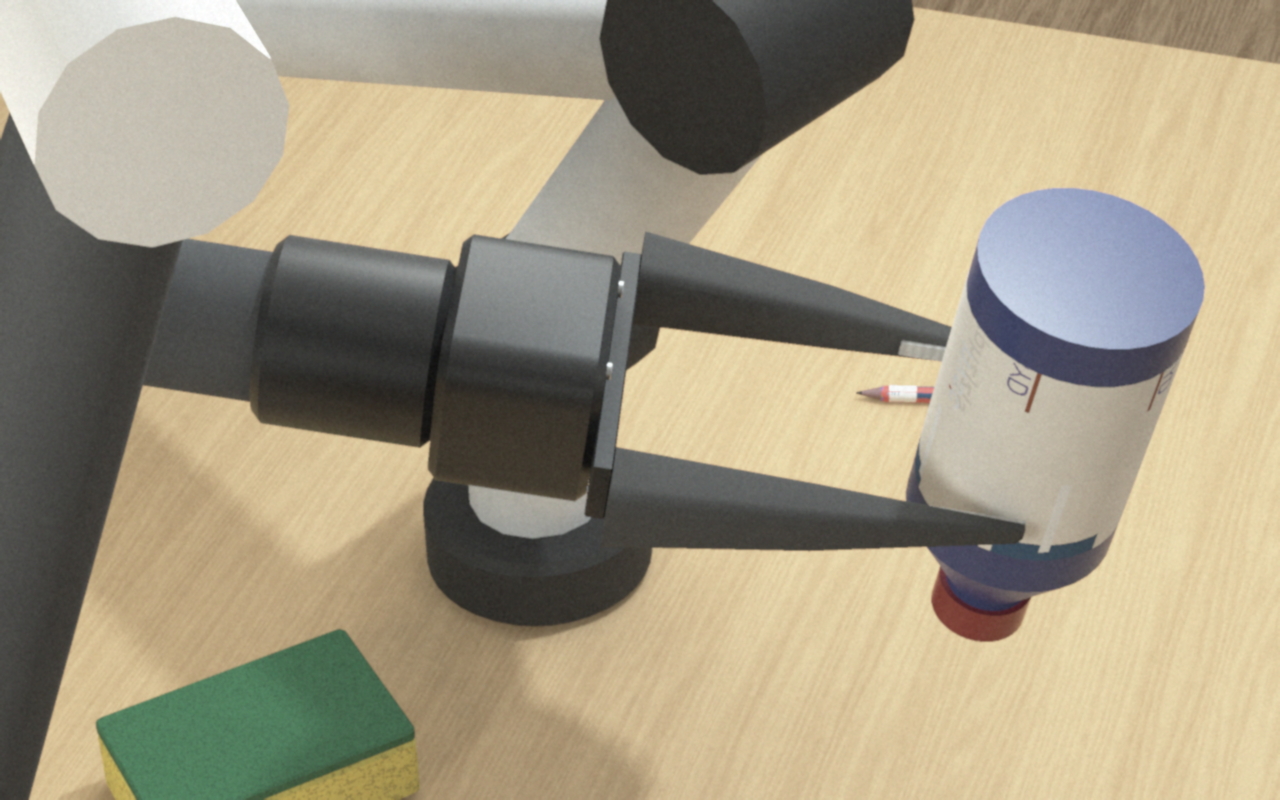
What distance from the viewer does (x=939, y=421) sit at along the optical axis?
32.23 inches

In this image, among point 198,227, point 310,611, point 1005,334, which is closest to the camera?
point 198,227

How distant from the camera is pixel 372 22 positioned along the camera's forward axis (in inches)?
42.52

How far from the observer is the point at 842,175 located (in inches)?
57.36

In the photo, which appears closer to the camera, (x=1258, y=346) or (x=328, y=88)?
(x=1258, y=346)

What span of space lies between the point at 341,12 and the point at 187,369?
0.31 meters

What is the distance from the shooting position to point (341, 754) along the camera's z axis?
3.538ft

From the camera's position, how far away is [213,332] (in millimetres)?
809

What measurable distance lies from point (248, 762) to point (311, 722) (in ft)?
0.10

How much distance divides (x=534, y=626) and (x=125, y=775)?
0.19 meters

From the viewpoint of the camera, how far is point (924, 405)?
4.270 feet

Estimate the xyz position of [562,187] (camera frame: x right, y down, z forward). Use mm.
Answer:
(-29, -79, 1050)

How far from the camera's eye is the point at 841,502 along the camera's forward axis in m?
0.80

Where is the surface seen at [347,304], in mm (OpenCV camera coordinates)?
(-83, -27, 806)

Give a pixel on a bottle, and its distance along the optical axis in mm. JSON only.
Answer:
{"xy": [1050, 393], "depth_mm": 777}

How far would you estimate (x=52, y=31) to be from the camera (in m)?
0.62

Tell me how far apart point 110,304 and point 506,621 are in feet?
1.77

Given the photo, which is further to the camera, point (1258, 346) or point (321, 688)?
point (1258, 346)
